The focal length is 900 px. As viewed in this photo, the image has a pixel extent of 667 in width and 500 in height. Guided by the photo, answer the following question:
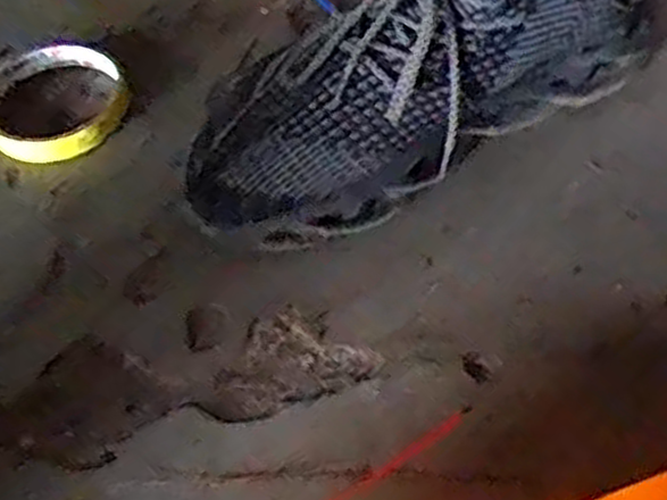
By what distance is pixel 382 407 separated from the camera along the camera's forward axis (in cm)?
39.1

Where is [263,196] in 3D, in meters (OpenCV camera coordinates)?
(-0.034, -0.026, 0.429)

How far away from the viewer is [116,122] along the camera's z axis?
0.503 metres

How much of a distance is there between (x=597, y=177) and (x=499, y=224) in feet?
0.211

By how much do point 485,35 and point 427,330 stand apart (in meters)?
0.138

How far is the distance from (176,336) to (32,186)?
0.136 meters

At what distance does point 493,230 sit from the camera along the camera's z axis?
447 mm

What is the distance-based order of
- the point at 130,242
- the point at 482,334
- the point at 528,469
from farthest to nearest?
the point at 130,242 → the point at 482,334 → the point at 528,469

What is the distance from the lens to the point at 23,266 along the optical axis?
45.0 cm

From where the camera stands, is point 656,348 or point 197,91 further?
point 197,91

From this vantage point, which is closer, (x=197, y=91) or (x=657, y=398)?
(x=657, y=398)

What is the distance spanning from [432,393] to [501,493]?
0.052 m

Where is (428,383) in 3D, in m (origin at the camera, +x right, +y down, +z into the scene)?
(0.042, 0.059, 0.397)

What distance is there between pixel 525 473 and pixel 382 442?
2.37 inches

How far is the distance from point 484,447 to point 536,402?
0.103 ft

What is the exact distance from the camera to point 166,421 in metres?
0.395

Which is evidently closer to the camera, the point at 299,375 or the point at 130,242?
the point at 299,375

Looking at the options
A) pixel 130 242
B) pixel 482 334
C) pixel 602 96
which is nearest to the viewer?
pixel 482 334

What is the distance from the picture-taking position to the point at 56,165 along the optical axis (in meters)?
0.493

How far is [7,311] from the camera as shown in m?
0.434

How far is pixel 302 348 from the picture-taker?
0.412 metres

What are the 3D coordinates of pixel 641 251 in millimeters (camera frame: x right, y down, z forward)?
(150, 1, 439)

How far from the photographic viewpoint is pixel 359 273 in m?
0.434
